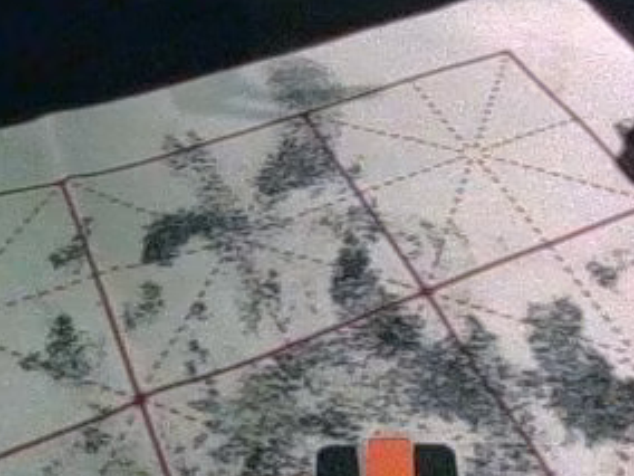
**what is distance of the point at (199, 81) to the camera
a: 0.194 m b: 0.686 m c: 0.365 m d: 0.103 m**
c

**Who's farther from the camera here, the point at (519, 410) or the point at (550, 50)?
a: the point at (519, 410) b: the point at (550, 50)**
b

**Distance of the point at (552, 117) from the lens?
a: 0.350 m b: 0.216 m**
a

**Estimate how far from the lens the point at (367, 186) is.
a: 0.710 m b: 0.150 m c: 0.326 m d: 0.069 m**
c

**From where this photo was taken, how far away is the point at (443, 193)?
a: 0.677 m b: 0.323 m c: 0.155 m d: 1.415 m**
b

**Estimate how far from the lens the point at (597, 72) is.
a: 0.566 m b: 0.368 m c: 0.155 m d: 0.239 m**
b

